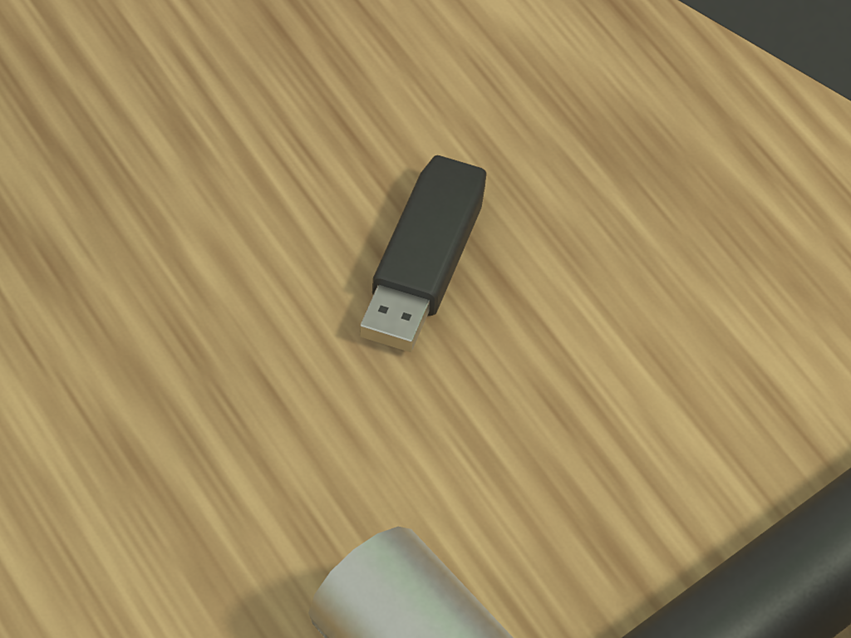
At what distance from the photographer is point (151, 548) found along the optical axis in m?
0.507

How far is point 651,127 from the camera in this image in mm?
580

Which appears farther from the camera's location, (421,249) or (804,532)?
(421,249)

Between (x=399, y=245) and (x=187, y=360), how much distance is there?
0.174 ft

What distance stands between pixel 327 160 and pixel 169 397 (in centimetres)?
7.4

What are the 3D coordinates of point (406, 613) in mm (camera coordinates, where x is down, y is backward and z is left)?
(56, -471, 4)

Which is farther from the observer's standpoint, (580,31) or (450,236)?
(580,31)

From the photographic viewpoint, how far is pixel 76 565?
1.653 feet

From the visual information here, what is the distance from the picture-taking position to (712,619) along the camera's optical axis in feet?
1.556

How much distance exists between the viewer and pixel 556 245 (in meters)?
0.558

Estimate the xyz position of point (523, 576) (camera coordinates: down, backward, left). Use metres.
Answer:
(0.053, -0.508, -0.020)

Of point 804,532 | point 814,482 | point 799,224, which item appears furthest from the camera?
point 799,224

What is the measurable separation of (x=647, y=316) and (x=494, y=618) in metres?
0.097

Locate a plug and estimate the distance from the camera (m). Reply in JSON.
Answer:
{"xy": [424, 252], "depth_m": 0.544}

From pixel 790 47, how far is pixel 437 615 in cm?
19.5

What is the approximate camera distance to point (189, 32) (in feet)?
1.938

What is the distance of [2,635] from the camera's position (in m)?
0.494

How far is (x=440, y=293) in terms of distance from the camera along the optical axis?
0.540 m
